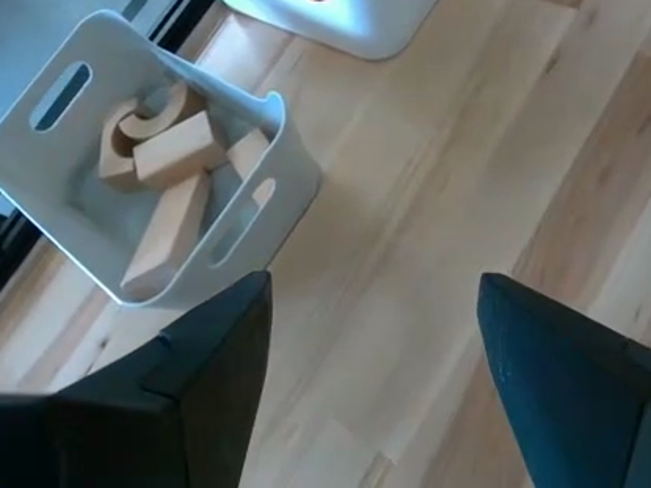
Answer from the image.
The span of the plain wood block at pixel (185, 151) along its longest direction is 63 millimeters.
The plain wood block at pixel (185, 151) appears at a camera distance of 348 millimeters.
